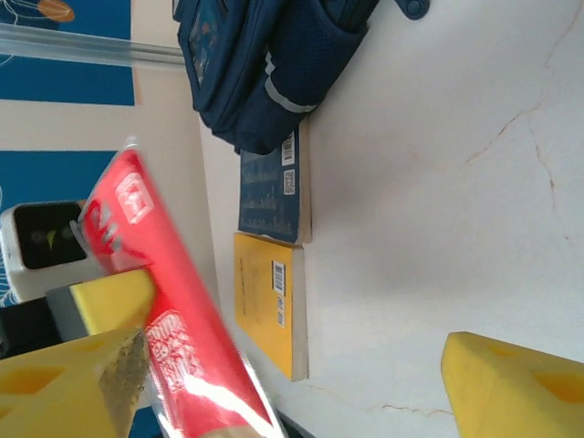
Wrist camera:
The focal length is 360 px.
[request] Pixel 488,51 is how far from the camera? (in m) Number only.
[reply] 0.17
[request] Where in the image do you see the packet, and how far from the camera (in m)?
[reply] 174,319, 0.17 m
[request] Estimate depth: pixel 245,291. (in m) Number only.
[reply] 0.51
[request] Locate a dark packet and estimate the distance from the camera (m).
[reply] Not in this picture.
